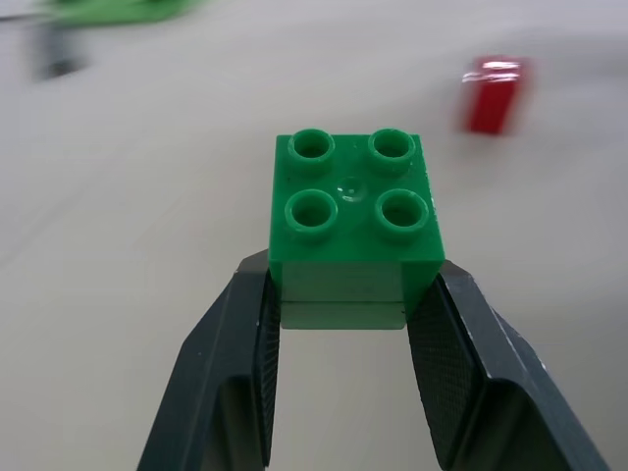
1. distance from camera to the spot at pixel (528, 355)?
0.06 m
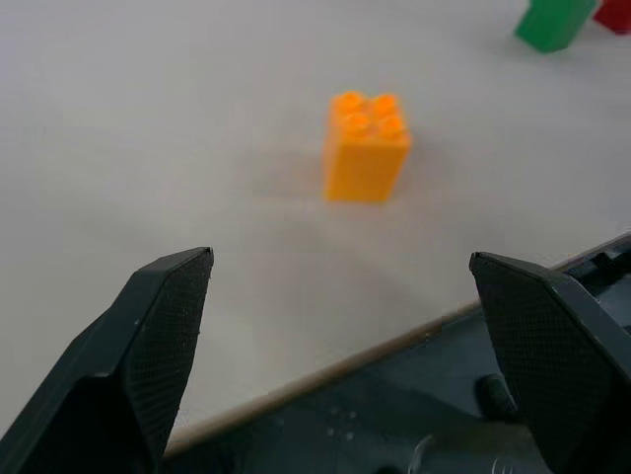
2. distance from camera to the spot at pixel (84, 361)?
0.06 m
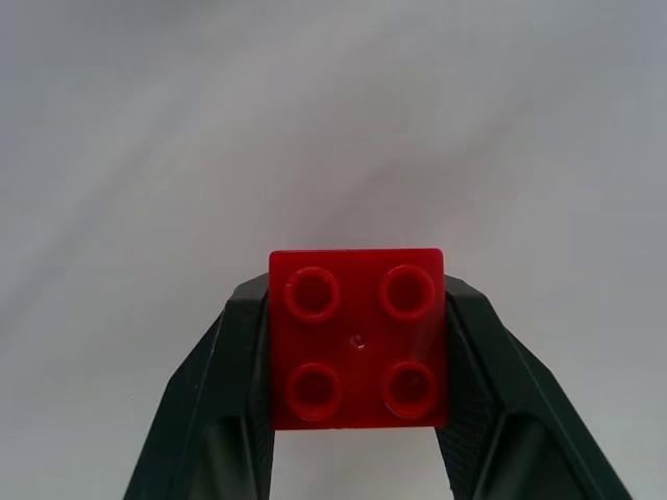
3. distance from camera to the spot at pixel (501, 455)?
0.06 m
